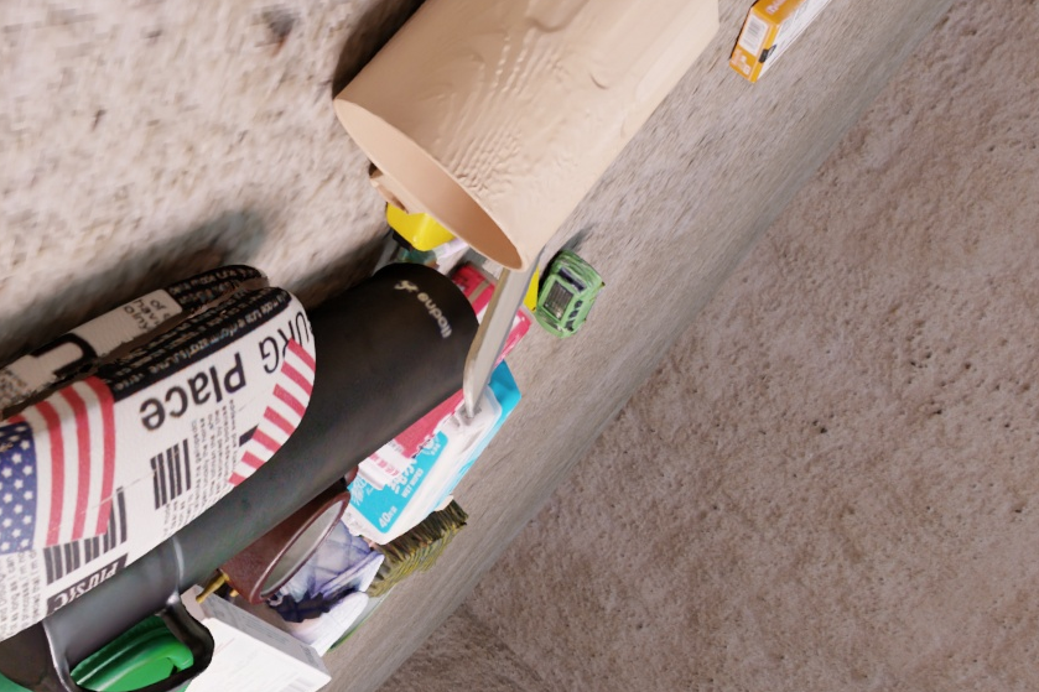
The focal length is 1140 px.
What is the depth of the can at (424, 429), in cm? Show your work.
Opposite edges: (481, 271), (375, 485)
Real span ≈ 13.7 cm
Apparent span = √((481 - 375)² + (485 - 271)²) = 239 px
Distance = focal length × real span / apparent span = 1140 × 13.7 / 239 = 65.3 cm
